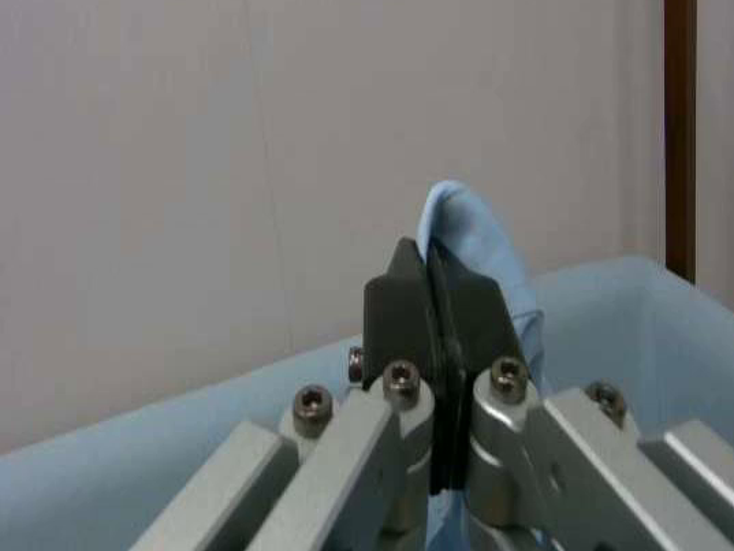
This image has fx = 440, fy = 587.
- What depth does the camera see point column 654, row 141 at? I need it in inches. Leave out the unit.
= 33.6
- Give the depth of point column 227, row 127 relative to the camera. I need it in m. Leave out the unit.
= 0.695
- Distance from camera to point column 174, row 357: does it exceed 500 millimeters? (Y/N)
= Y
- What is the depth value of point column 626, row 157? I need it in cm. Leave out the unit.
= 85.2
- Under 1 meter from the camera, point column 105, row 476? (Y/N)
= Y
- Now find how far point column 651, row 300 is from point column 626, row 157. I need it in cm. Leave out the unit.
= 23.5
